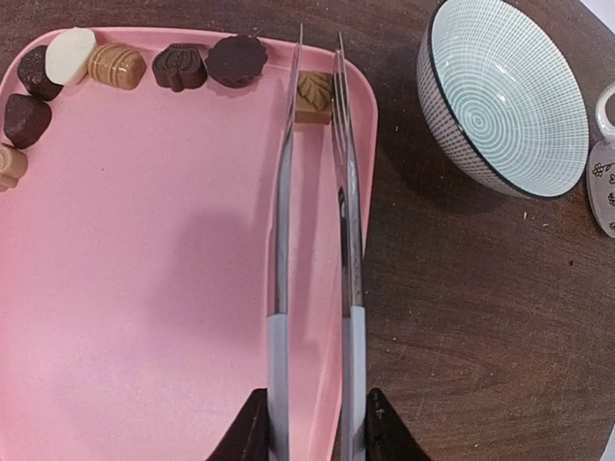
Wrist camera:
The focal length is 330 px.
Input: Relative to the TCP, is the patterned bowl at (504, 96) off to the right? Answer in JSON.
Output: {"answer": true}
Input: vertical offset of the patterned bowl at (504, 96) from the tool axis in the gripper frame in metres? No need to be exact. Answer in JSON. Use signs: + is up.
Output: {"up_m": 0.09}
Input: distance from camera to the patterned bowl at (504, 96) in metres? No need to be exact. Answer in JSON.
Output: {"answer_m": 0.17}
